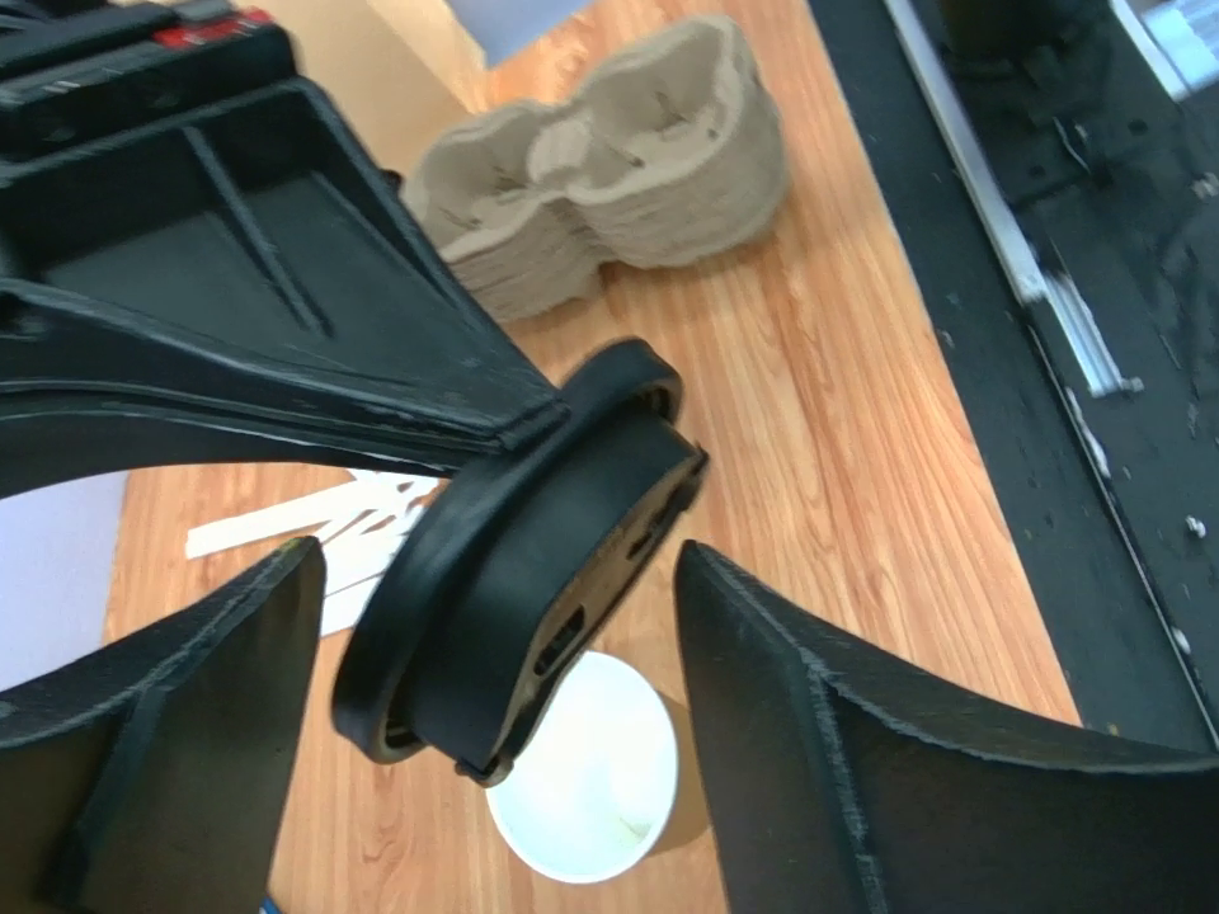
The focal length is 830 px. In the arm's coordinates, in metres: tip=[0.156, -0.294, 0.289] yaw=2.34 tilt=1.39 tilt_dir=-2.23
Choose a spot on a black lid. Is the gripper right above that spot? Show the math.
Black lid: pixel (519, 571)
Where the gripper would land: (904, 748)
Gap right in the picture: about 0.022 m, after correcting for the viewing angle (in raw pixels, the point is left of the landing spot)
Gap up in the picture: about -0.012 m, after correcting for the viewing angle (in raw pixels, the point is above the landing spot)
Picture right, in the arm's axes = (cos(yaw), sin(yaw)) = (cos(2.34), sin(2.34)) = (-0.696, 0.718)
Picture up, in the arm's axes = (-sin(yaw), cos(yaw)) = (-0.718, -0.696)
Move = gap right * picture right + gap up * picture up = 0.022 * (-0.696, 0.718) + (-0.012) * (-0.718, -0.696) = (-0.007, 0.024) m
Goal = tip + move = (0.156, -0.294) + (-0.007, 0.024) = (0.149, -0.270) m
Length of the move = sqrt((-0.007)^2 + 0.024^2) = 0.025 m
Lined up (within 0.02 m)? 0.025 >= 0.02, so no
